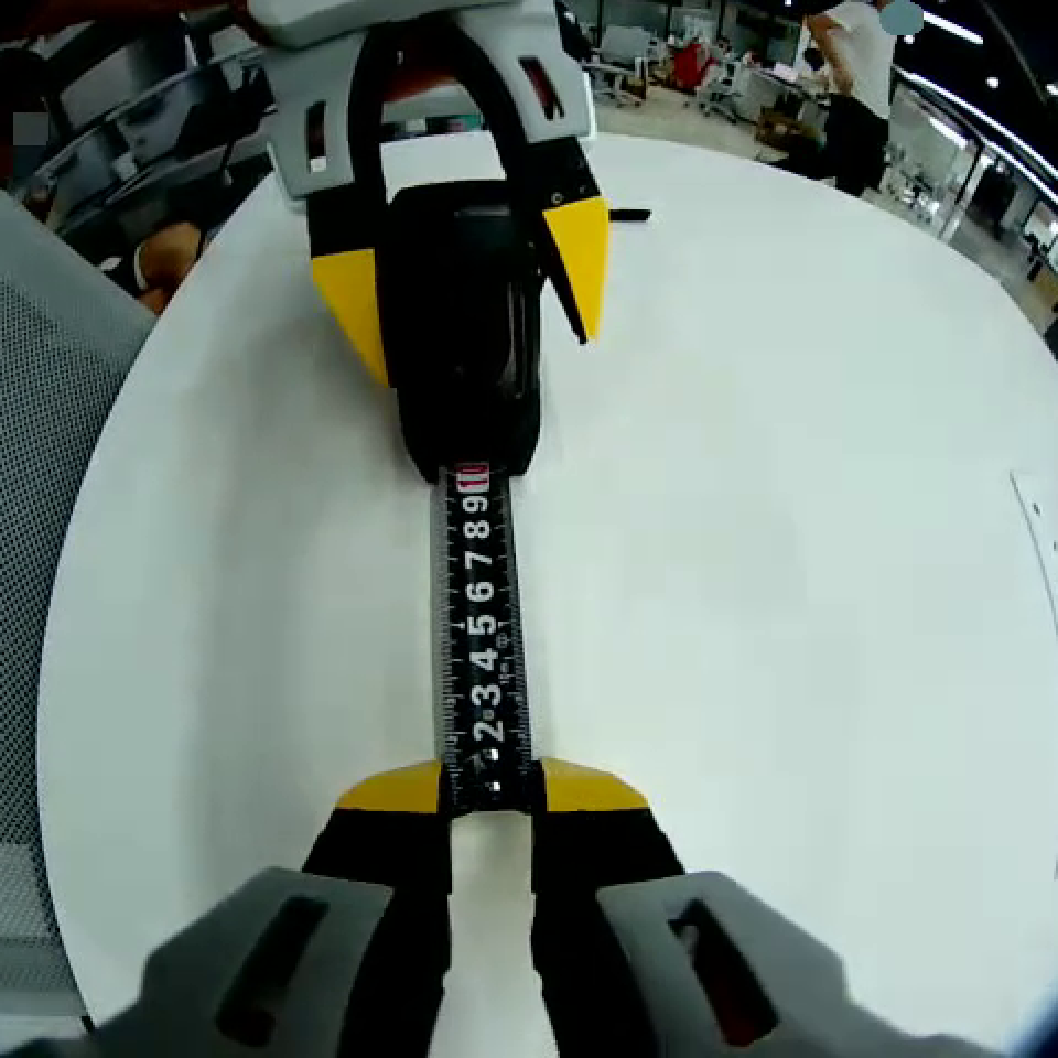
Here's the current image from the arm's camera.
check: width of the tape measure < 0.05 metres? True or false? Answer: True
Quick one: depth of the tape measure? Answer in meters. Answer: 0.116 metres
